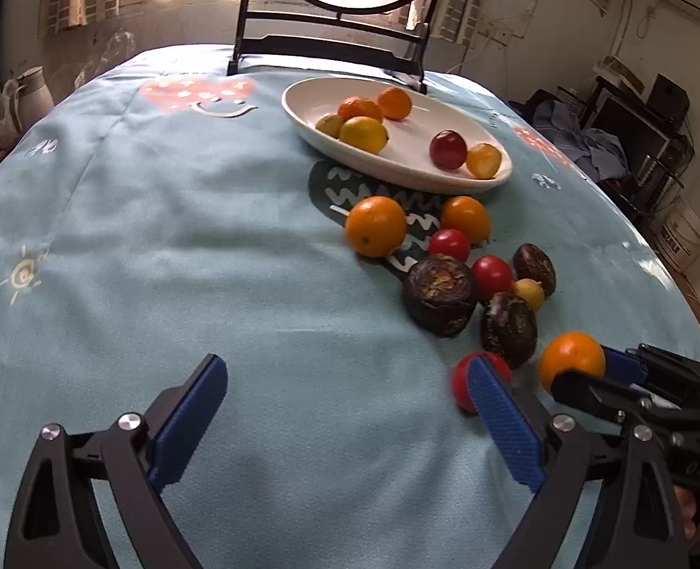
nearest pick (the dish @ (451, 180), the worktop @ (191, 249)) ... The worktop
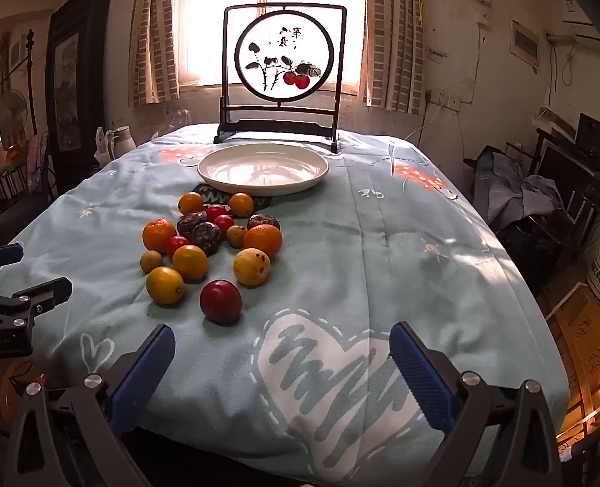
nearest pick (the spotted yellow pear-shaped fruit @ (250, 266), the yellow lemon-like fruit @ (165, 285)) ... The yellow lemon-like fruit
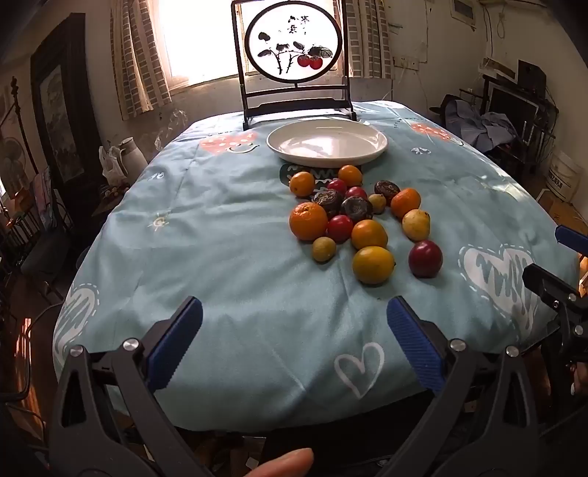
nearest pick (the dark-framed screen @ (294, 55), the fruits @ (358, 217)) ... The fruits
